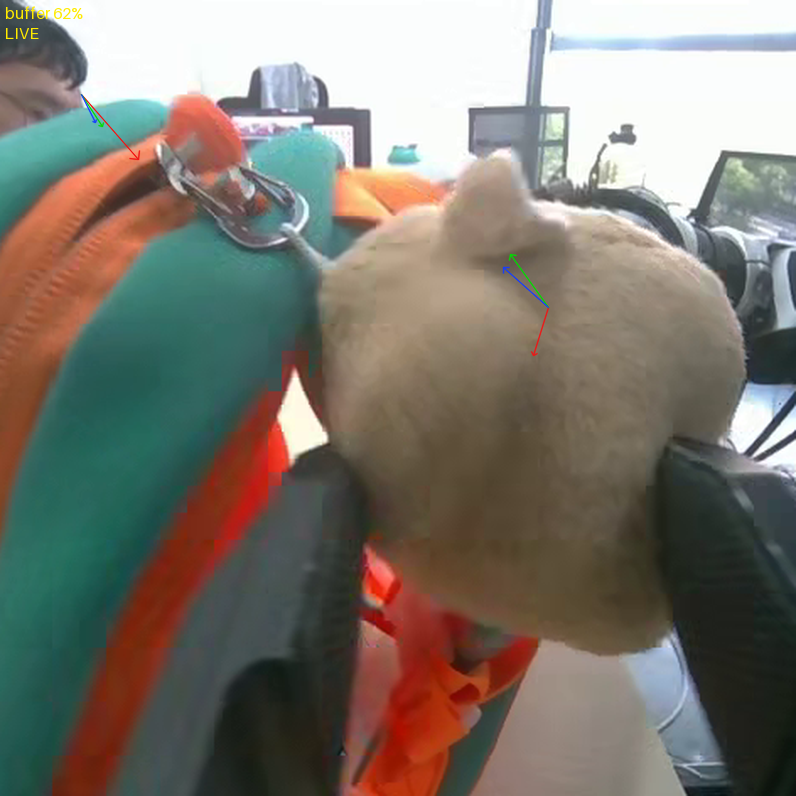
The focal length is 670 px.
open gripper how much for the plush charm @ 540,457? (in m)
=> 0.050
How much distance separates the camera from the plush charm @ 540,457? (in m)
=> 0.089
